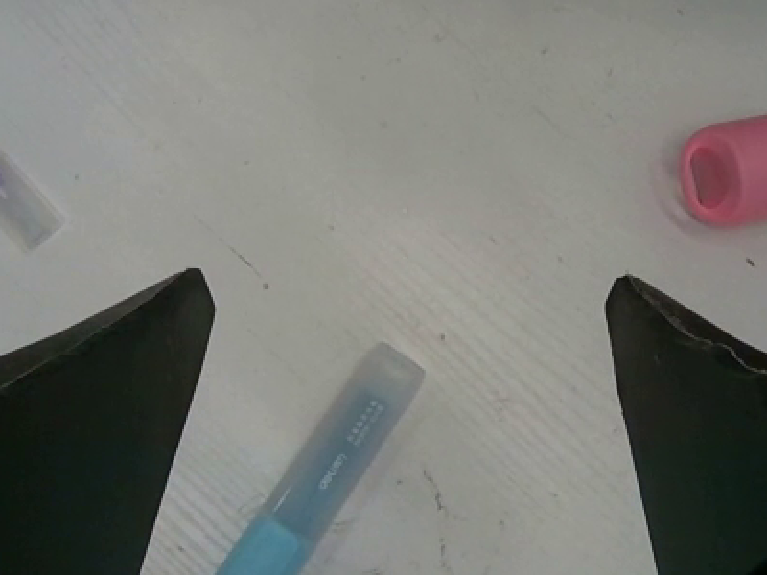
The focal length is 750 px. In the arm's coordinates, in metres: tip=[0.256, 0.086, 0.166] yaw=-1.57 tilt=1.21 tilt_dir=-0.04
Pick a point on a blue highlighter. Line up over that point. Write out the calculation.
Blue highlighter: pixel (307, 497)
Where the gripper would land: (386, 374)
Error right in the image ≈ -0.027 m
Error up in the image ≈ -0.045 m
Image right, in the arm's axes = (cos(yaw), sin(yaw)) = (cos(-1.57), sin(-1.57)) = (0.001, -1.000)
Image up, in the arm's axes = (-sin(yaw), cos(yaw)) = (1.000, 0.001)
Move = error right * image right + error up * image up = -0.027 * (0.001, -1.000) + (-0.045) * (1.000, 0.001) = (-0.045, 0.027) m
Target = tip + move = (0.256, 0.086) + (-0.045, 0.027) = (0.211, 0.113) m
Distance to move = sqrt((-0.045)^2 + 0.027^2) = 0.052 m
Lined up already (within 0.02 m)? 0.052 >= 0.02, so no
